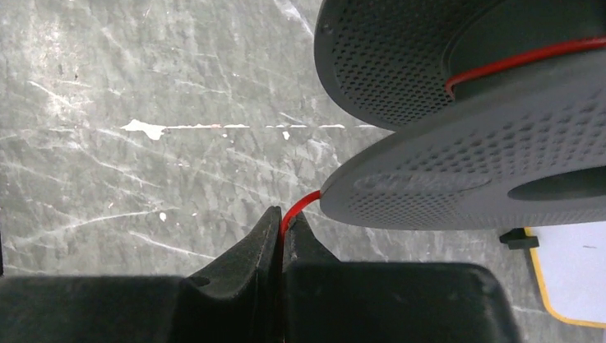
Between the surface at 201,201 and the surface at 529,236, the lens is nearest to the surface at 201,201.
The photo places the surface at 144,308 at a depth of 3.1 centimetres.
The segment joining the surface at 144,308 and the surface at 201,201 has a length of 32.5 centimetres.
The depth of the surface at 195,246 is 34.7 centimetres.
